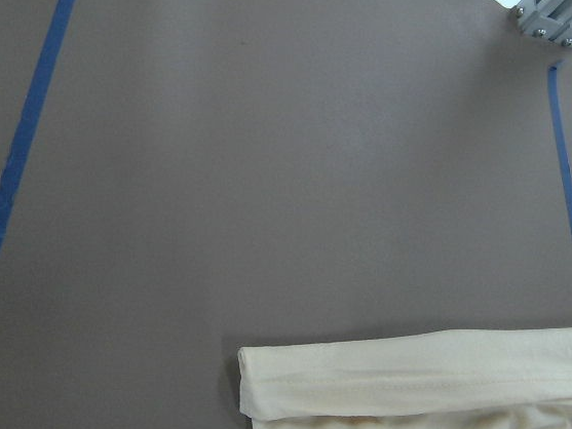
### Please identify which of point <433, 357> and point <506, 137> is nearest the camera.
point <433, 357>

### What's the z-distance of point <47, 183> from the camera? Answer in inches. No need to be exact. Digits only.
11

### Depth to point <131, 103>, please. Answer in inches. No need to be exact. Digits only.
12

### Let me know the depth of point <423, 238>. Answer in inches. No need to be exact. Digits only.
13

